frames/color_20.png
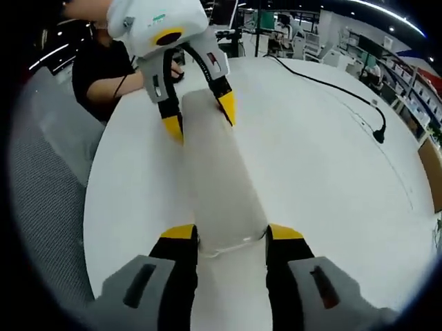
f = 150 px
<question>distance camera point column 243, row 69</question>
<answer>38.8 centimetres</answer>
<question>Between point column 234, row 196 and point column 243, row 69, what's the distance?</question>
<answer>41.7 centimetres</answer>
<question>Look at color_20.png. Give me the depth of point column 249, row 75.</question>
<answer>35.5 centimetres</answer>
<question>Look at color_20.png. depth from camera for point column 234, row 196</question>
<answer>11.2 centimetres</answer>
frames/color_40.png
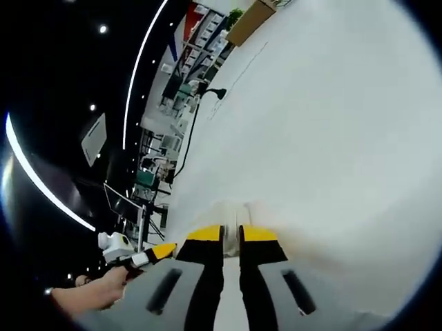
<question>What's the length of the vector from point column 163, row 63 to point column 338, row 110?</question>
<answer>698.8 centimetres</answer>
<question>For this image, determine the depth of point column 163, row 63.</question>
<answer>484.5 centimetres</answer>
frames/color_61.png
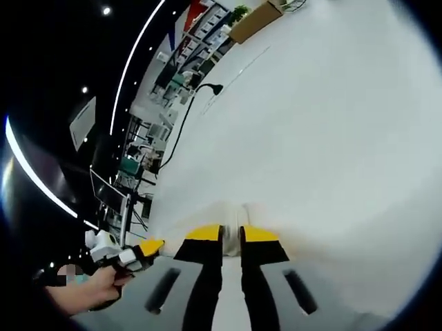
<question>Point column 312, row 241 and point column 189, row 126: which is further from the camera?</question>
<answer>point column 189, row 126</answer>
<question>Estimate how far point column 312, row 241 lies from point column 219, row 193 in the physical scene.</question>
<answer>14.6 centimetres</answer>
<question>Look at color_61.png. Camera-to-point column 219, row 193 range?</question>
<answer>20.8 centimetres</answer>
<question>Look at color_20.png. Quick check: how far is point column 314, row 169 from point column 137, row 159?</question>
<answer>25.1 centimetres</answer>
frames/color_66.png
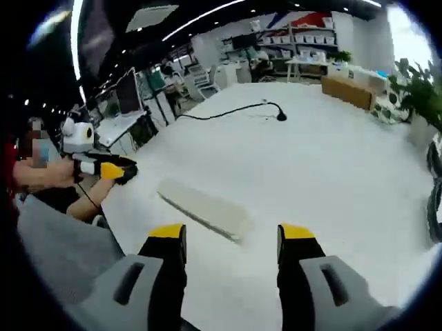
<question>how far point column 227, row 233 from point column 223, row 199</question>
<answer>7.6 centimetres</answer>
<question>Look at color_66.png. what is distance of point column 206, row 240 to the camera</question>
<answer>23.1 centimetres</answer>
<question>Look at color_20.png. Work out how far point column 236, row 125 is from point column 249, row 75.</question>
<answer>22.9 centimetres</answer>
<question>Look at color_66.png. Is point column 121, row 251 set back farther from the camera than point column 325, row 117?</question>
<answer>no</answer>
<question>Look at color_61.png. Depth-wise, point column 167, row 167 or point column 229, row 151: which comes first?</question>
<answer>point column 229, row 151</answer>
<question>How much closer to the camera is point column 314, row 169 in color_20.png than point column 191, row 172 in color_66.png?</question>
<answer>20.8 centimetres</answer>
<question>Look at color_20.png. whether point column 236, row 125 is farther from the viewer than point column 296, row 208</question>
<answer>yes</answer>
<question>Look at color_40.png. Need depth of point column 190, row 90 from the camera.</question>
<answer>413.2 centimetres</answer>
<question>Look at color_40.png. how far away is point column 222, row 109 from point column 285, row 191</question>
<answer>32.0 centimetres</answer>
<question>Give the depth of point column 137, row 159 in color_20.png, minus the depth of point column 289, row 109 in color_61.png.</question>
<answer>2.5 centimetres</answer>
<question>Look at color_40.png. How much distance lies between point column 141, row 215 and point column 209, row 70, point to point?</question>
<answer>573.1 centimetres</answer>
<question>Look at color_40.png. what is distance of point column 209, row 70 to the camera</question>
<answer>487.1 centimetres</answer>
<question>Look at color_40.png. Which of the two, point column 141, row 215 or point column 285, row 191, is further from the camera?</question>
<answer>point column 141, row 215</answer>
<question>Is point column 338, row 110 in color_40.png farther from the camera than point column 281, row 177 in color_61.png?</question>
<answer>no</answer>
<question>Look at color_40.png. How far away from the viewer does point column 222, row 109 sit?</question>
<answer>38.4 centimetres</answer>
